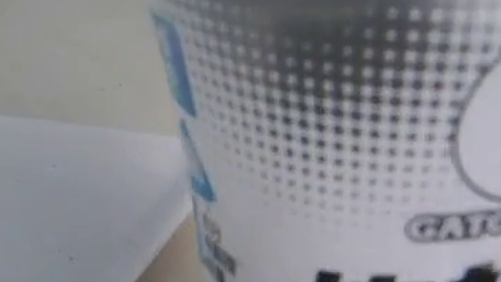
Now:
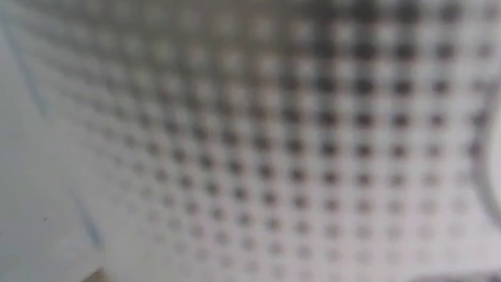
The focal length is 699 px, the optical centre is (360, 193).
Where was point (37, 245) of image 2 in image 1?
out of view
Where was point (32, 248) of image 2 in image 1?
out of view
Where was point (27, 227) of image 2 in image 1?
out of view
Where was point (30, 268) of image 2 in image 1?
out of view
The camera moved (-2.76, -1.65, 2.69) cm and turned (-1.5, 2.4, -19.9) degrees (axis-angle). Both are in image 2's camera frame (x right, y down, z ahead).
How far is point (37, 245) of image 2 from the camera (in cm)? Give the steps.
Same point in image 1: out of view, so can't triangulate
Depth by eye ≈ 19.9 cm
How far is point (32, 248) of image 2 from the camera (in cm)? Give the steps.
Same point in image 1: out of view, so can't triangulate
Depth by eye ≈ 19.7 cm
